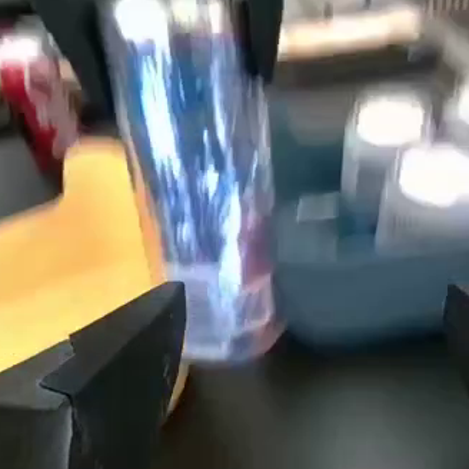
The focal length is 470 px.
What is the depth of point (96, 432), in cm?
6.5
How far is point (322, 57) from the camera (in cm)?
67.0
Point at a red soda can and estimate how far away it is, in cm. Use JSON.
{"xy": [25, 59], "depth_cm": 45.4}
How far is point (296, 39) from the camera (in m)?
0.719
